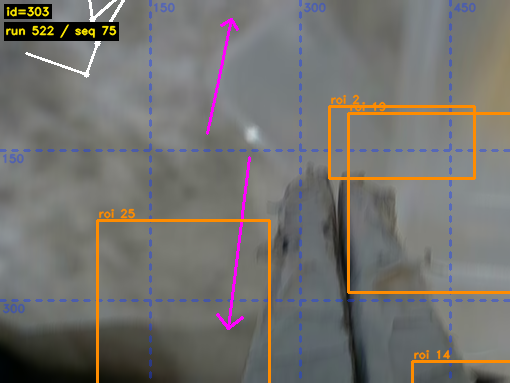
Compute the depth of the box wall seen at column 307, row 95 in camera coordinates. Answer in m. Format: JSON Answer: {"answer_m": 0.236}
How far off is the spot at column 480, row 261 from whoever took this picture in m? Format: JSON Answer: {"answer_m": 0.284}
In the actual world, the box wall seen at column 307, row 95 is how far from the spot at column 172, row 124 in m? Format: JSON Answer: {"answer_m": 0.078}
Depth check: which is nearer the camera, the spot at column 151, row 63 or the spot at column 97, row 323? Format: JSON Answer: {"answer": "spot at column 151, row 63"}
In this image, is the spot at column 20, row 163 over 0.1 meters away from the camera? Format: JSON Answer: {"answer": true}
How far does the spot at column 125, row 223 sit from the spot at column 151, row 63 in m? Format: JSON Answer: {"answer_m": 0.124}
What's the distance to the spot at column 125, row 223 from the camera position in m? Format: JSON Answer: {"answer_m": 0.324}
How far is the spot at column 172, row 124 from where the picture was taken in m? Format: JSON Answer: {"answer_m": 0.264}
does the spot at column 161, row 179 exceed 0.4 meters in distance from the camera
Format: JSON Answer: {"answer": false}
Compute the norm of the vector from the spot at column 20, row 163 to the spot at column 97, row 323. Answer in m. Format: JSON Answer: {"answer_m": 0.174}
